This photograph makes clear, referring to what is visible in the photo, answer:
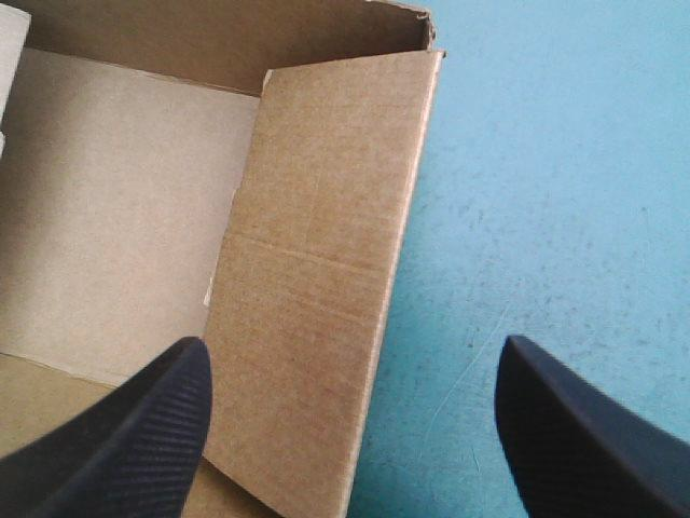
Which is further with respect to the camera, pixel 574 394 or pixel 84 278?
pixel 84 278

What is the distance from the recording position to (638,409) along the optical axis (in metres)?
0.275

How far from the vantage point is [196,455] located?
0.371 feet

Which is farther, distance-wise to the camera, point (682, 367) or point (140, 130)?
point (140, 130)

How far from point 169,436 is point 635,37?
0.318m

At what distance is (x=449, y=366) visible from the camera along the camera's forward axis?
28.7 centimetres

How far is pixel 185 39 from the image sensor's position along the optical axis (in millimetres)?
265

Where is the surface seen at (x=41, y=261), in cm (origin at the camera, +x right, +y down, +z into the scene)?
(-17.5, 1.6, 31.1)

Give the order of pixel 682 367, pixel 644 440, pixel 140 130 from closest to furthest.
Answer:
1. pixel 644 440
2. pixel 682 367
3. pixel 140 130

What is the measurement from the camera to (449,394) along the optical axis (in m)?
0.285

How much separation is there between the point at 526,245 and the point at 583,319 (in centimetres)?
4.8

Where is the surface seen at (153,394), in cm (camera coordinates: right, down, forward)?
(-3.3, 2.8, 9.2)

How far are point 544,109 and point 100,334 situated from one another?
27.9cm

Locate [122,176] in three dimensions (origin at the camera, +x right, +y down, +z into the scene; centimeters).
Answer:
(-13.0, -3.4, 31.4)

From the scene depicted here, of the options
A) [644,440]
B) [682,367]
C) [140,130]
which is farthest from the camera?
[140,130]

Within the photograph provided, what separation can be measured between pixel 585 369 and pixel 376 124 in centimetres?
18.1

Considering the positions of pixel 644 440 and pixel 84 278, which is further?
pixel 84 278

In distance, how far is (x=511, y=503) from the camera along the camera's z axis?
275 millimetres

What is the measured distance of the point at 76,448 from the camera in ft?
0.250

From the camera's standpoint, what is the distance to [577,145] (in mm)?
296

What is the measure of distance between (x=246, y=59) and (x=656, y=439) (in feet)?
0.804

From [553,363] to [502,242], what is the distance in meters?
0.195

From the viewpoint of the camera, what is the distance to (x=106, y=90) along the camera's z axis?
1.054 feet
